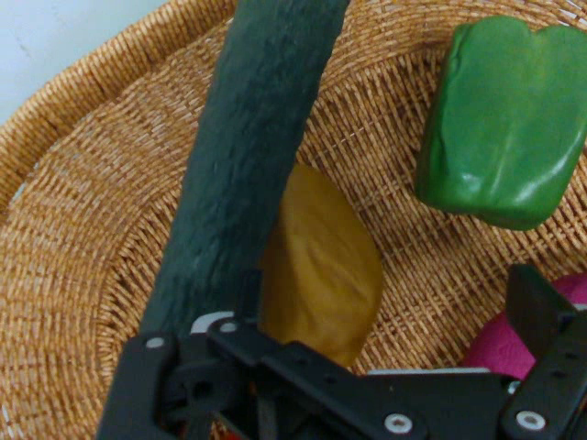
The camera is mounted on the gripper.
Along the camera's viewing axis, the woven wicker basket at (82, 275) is 29 centimetres out.
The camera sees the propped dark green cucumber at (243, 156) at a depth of 19 centimetres.
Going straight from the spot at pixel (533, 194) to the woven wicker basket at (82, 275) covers 22 centimetres.
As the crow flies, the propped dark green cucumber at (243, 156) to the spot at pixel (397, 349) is 13 centimetres.
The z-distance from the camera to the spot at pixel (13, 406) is 26 centimetres.
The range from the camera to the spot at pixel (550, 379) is 11 centimetres.
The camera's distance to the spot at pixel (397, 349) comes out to 26 centimetres.
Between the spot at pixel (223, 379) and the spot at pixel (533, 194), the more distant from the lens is the spot at pixel (533, 194).
